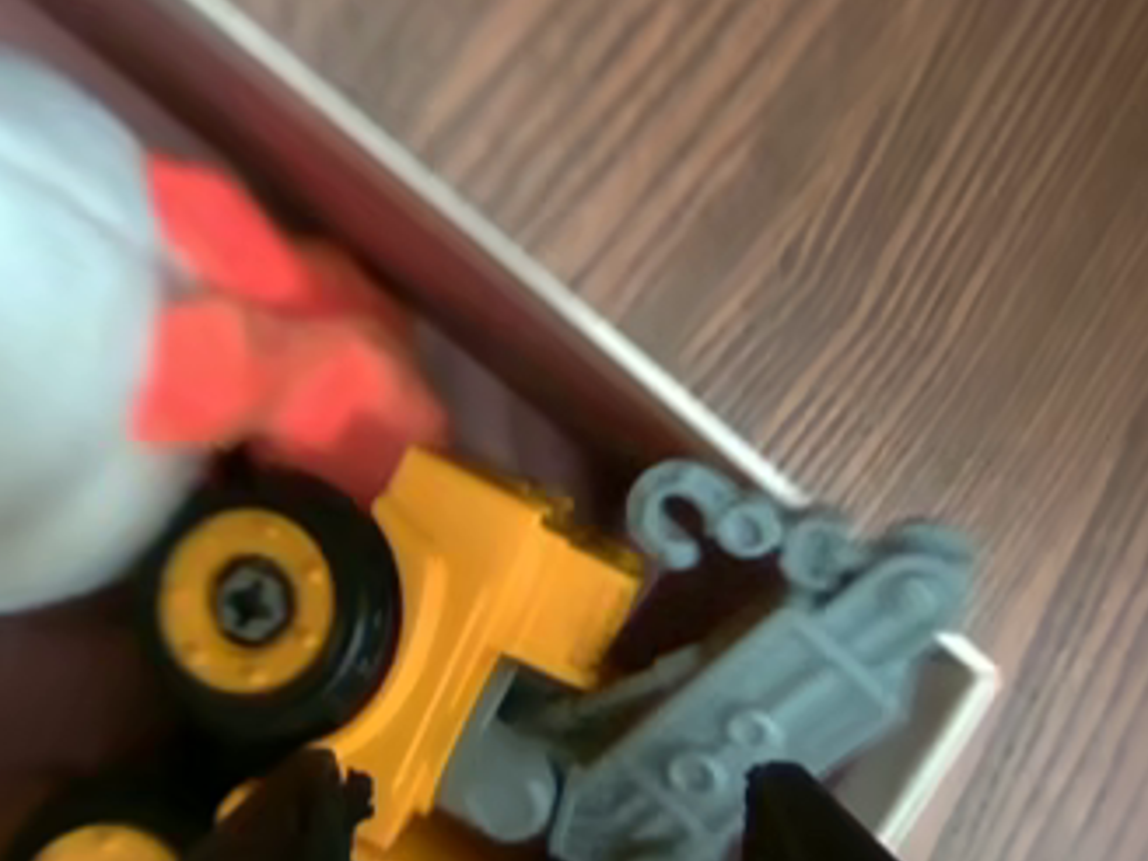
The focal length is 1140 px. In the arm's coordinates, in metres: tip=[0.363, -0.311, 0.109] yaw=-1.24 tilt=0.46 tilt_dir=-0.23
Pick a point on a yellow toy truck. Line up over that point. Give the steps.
Yellow toy truck: at (386, 638)
Spot straight below the gripper: (441, 644)
Error right in the image ~ -0.007 m
Error up in the image ~ 0.000 m
Image right, in the arm's axes = (cos(yaw), sin(yaw)) = (cos(-1.24), sin(-1.24)) = (0.325, -0.946)
Image up, in the arm's axes = (-sin(yaw), cos(yaw)) = (0.946, 0.325)
Move = error right * image right + error up * image up = -0.007 * (0.325, -0.946) + 0.000 * (0.946, 0.325) = (-0.002, 0.007) m
New position = tip + move = (0.363, -0.311) + (-0.002, 0.007) = (0.361, -0.304) m
Length of the move = sqrt((-0.002)**2 + 0.007**2) = 0.007 m
Lined up already (within 0.02 m)? 0.007 < 0.02, so yes
